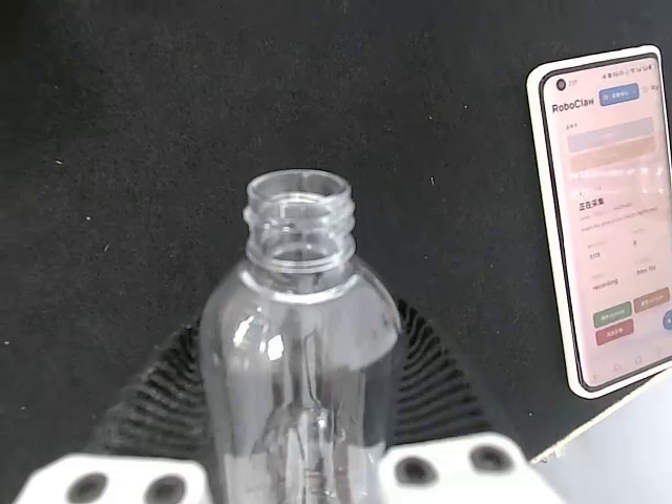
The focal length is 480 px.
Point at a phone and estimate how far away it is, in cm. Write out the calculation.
Location: (615, 216)
Edges: (591, 54), (632, 382)
Size in the image = √((632 − 591)² + (382 − 54)²) = 331 px
Real size ≈ 16.5 cm
Distance from the camera = focal length × real size ÷ size in the image = 480 × 16.5 ÷ 331 = 23.9 cm
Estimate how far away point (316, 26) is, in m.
0.188
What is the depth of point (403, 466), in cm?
7.9
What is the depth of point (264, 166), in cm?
18.9
